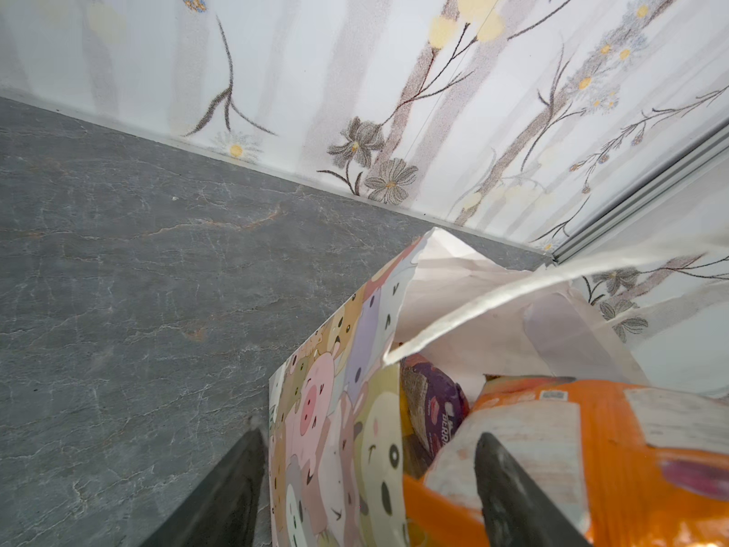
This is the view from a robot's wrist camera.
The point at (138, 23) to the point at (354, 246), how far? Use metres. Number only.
0.377

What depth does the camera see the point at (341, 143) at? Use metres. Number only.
0.533

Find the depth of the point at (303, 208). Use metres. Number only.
0.502

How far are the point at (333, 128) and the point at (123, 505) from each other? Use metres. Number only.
0.496

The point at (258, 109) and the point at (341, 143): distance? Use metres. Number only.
0.141

